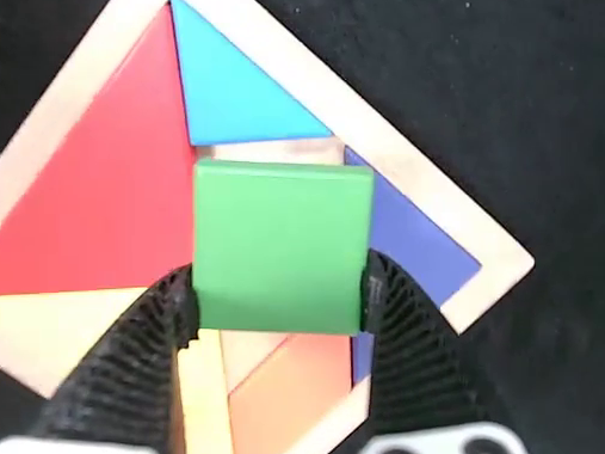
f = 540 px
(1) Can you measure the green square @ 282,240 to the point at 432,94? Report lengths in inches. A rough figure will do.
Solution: Approx. 2 in.
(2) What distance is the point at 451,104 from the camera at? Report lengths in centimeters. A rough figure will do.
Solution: Approx. 14 cm.
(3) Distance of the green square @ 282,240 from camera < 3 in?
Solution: Nope.
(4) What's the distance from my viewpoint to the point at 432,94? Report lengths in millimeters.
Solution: Approx. 139 mm.
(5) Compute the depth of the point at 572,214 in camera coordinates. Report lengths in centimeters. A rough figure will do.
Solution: Approx. 15 cm.
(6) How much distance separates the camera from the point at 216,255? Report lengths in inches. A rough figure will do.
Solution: Approx. 5 in.
